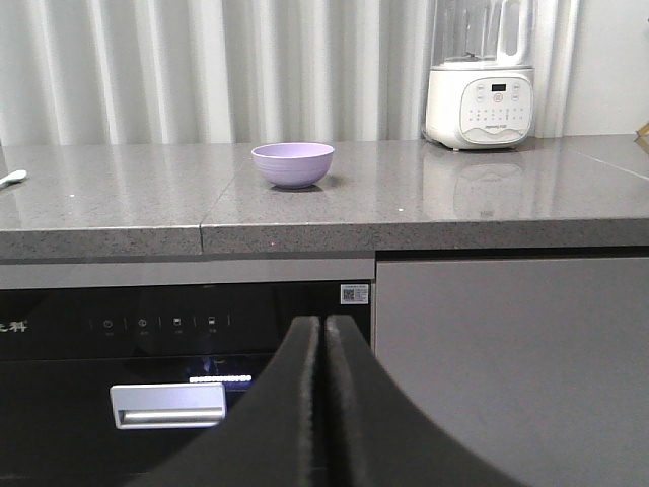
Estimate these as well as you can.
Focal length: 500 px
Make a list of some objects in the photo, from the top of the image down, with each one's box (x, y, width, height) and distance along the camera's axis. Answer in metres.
1. white blender: [424, 0, 110, 149]; 0.996 m
2. purple bowl: [251, 142, 84, 47]; 0.752 m
3. black built-in appliance: [0, 281, 370, 206]; 0.705 m

